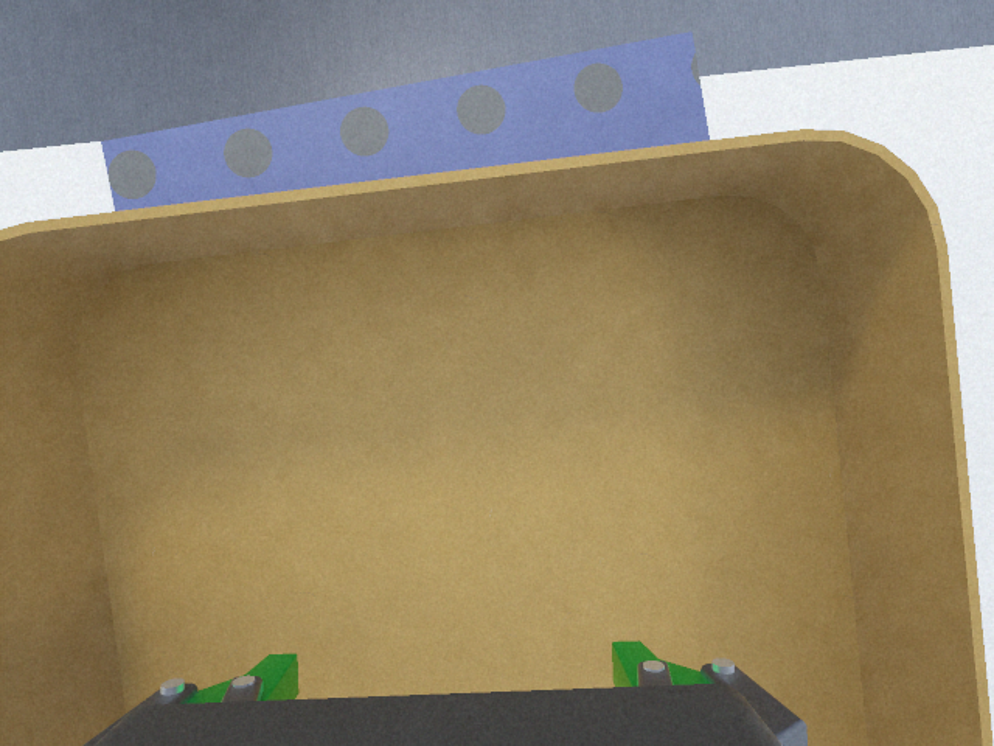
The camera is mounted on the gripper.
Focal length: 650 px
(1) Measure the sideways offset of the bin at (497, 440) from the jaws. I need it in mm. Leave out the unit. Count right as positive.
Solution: 12
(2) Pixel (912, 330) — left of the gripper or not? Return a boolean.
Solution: False
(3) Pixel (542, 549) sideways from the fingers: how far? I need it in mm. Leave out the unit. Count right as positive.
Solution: 29
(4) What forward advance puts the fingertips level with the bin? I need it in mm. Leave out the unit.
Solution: 87
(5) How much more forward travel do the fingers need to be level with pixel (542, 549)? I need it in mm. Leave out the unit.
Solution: 88
